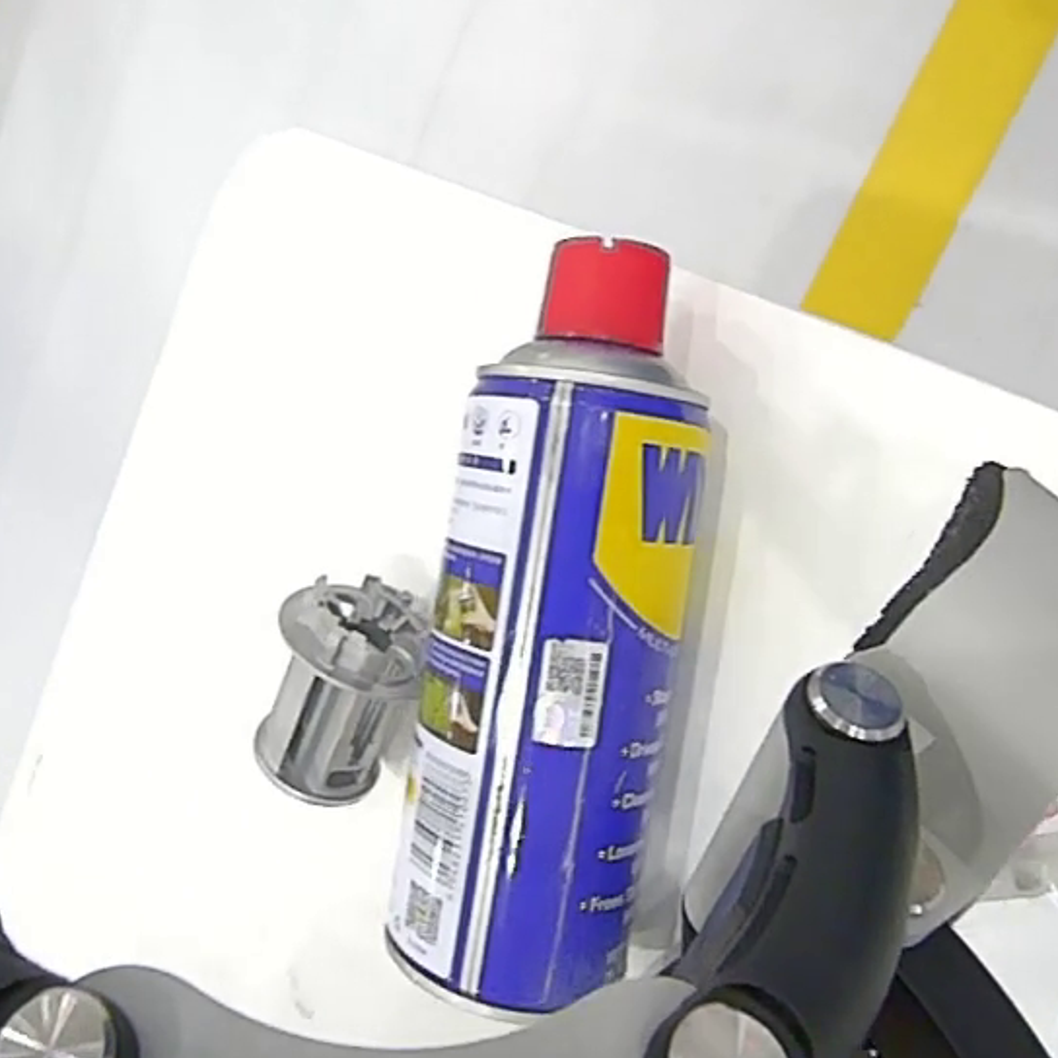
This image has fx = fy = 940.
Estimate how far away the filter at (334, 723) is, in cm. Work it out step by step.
True size ≈ 7.2 cm
Opposite edges: (319, 803), (362, 581)
Apparent size = √((362 − 319)² + (803 − 581)²) = 226 px
Depth = focal length × true size ÷ apparent size = 940 × 7.2 ÷ 226 = 29.9 cm
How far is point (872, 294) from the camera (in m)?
0.925
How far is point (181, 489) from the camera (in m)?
0.434
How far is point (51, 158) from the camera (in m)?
2.102
